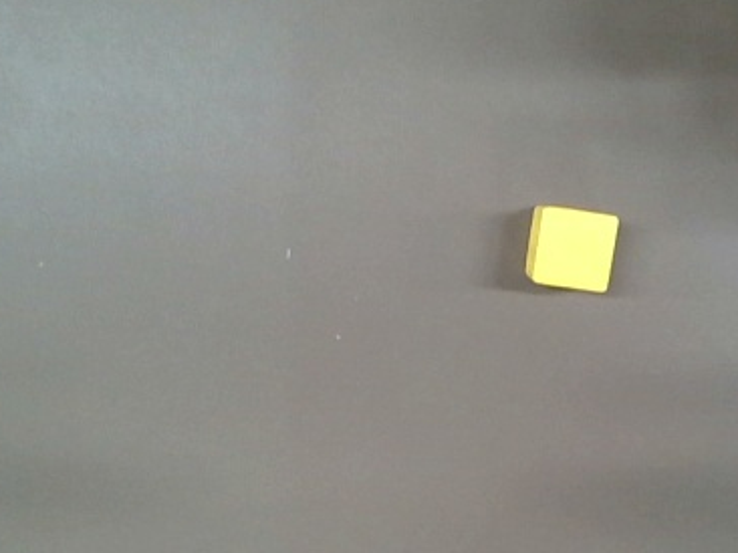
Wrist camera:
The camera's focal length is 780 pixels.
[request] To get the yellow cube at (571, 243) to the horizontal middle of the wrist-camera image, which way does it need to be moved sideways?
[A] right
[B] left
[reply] B
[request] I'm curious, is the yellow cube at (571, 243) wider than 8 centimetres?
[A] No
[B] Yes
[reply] A
